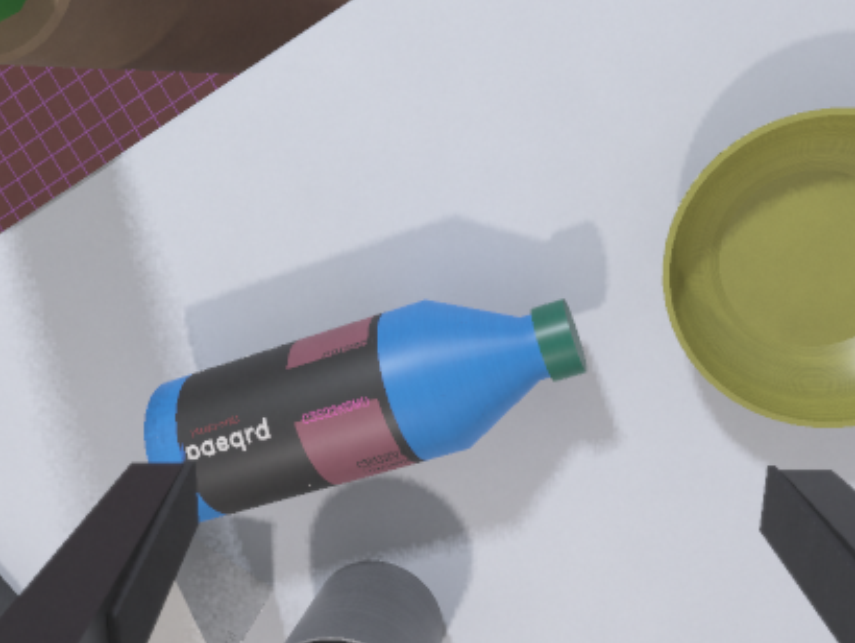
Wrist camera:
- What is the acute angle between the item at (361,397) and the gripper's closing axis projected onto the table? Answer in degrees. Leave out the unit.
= 21
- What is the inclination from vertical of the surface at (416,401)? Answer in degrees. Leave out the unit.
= 88
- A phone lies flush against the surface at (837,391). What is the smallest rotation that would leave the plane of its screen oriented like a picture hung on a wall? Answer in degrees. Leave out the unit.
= 42
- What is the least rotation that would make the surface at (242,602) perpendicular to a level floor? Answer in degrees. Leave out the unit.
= 0
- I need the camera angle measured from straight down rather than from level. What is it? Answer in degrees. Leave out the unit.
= 17
